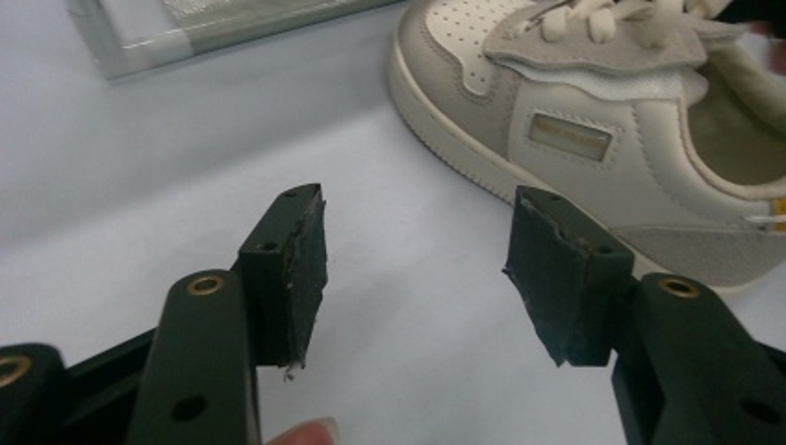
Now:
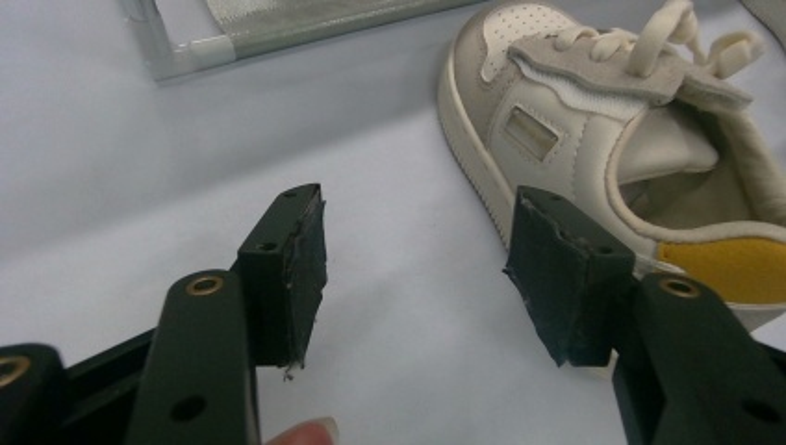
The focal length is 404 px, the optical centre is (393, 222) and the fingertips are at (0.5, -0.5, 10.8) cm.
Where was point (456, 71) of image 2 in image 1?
[417, 76]
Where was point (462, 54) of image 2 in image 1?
[419, 61]
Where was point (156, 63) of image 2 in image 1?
[105, 61]
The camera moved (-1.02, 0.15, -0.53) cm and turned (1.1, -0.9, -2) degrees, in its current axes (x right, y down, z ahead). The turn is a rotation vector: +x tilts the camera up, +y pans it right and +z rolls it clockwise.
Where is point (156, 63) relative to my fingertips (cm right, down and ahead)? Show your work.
Same point in image 1: (105, 61)
Lens distortion: small
Corrected for the turn = (105, 61) rotated by (-1.1, 0.9, 2) degrees = (122, 62)
Disparity in x = 122 − 156 = -34 px
Pixels from centre = 122 − 393 = -271 px
Depth = (focal length × move right − pixels from centre × move ahead) / disparity = (404 × (-1.02) − (-271) × (-0.53)) / (-34) = (-412.08 − 143.63) / (-34) = -555.71 / (-34) = 16.3 cm
Right of the camera = (x − centre x) × depth / focal length = (156 − 393) × 16.3 / 404 = -9.6 cm
Down from the camera = (y − centre y) × depth / focal length = (63 − 222) × 16.3 / 404 = -6.4 cm
Offset = (right, down, depth) − fingertips = (-9.6, -6.4, 16.3) − (0.5, -0.5, 10.8) = (-10.1, -5.9, 5.5) cm
If I closed now, would that point be between the fingertips? no
